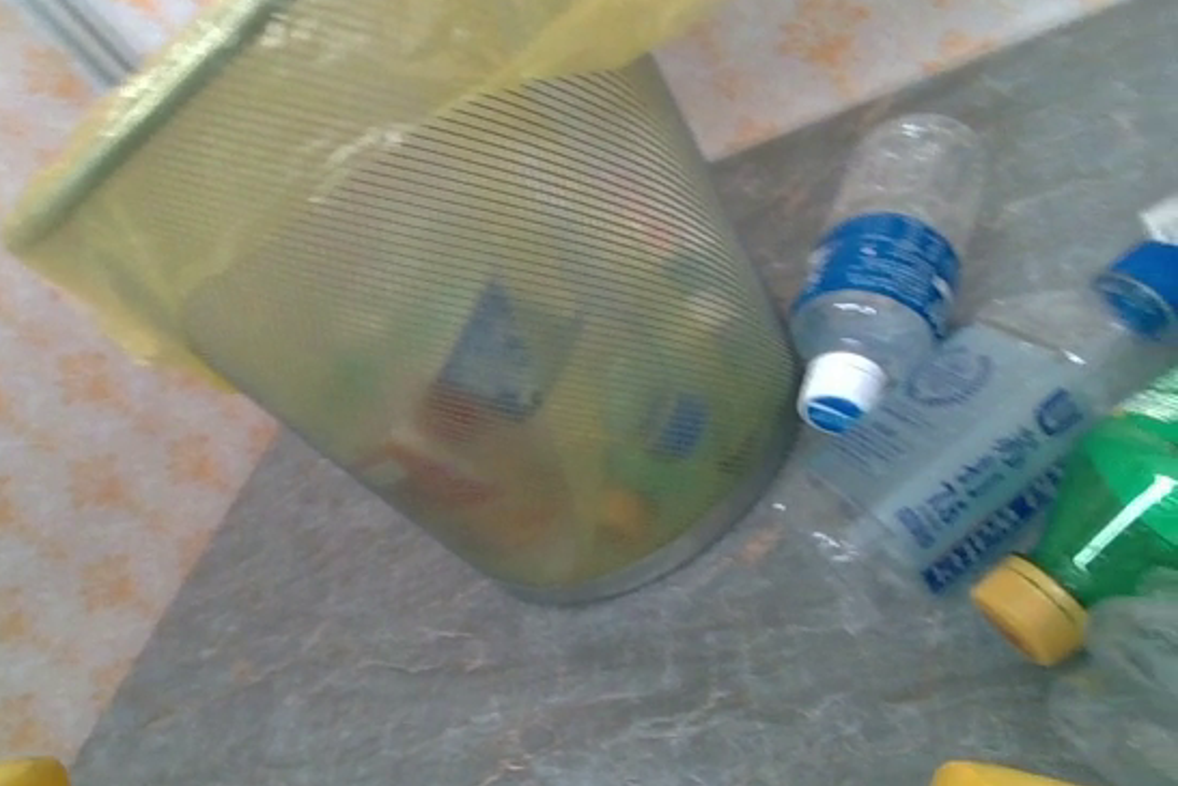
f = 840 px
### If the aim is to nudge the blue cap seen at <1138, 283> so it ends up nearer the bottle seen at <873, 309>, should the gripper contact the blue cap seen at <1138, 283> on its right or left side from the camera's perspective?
right

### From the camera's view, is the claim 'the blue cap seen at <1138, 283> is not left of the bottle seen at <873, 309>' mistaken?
no

